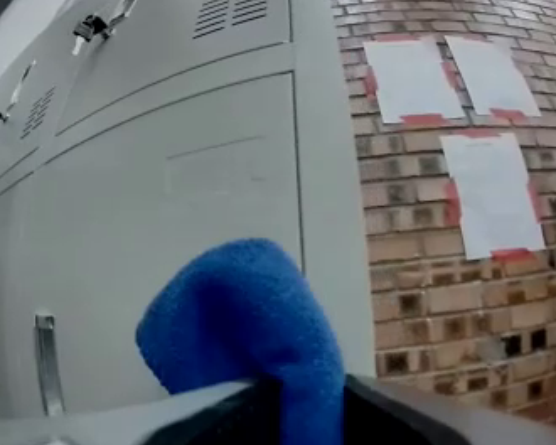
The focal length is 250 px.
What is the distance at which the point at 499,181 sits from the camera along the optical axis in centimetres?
46.6

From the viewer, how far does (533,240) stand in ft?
1.351

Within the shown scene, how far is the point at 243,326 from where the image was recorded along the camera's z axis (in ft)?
0.314

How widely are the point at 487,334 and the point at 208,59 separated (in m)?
0.648

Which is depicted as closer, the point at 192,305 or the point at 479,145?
the point at 192,305

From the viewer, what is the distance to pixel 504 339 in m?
0.382

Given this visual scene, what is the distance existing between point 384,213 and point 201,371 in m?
0.513

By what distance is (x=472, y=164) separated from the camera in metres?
0.493

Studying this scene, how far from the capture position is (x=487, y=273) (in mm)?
429

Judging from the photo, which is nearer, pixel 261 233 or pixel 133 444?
pixel 133 444

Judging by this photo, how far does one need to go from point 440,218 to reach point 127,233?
1.833 feet

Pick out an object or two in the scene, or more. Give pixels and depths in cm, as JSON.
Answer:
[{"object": "blue cloth", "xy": [250, 327], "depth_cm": 9.5}]

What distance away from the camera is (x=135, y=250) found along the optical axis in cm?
15.7

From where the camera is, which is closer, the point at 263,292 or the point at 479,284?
the point at 263,292

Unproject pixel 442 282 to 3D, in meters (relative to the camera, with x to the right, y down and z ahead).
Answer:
(0.342, 0.121, 0.455)

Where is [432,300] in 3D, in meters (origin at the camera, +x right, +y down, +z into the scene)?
(0.318, 0.159, 0.452)

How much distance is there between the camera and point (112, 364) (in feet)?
0.472

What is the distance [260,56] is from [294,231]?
131 millimetres
